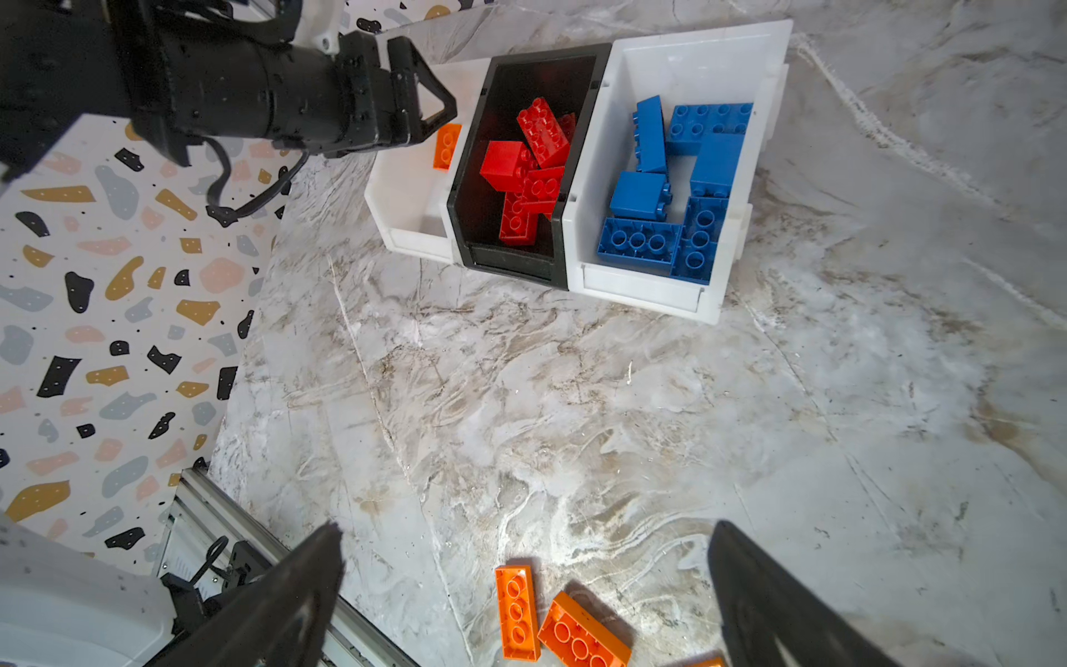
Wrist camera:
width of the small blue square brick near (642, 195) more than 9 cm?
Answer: No.
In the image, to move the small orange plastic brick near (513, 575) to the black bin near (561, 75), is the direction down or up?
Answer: Up.
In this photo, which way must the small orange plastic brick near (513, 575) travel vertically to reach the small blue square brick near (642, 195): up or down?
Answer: Up.
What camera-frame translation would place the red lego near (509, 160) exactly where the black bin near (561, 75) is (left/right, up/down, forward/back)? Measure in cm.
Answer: Right 4.7 cm / up 6.6 cm / back 1.4 cm.
